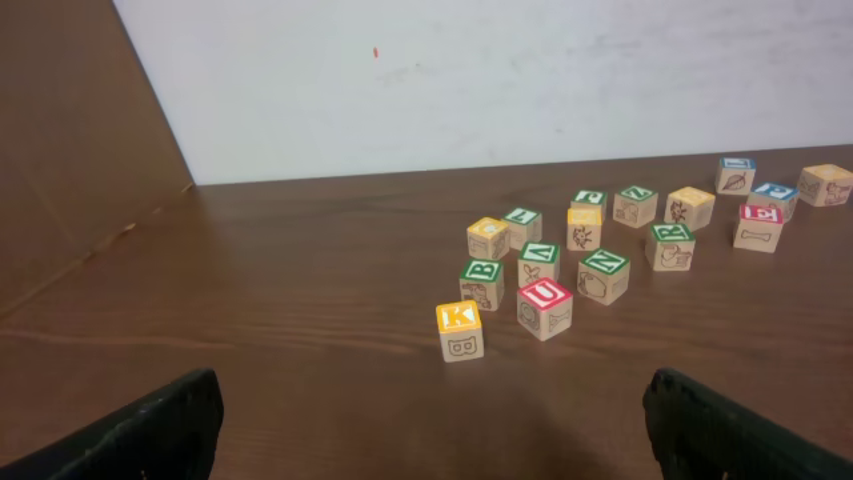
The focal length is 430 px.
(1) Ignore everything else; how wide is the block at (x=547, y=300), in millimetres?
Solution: The block at (x=547, y=300): about 39 millimeters.
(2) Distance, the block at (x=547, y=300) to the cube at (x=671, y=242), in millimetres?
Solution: My estimate is 129 millimeters.
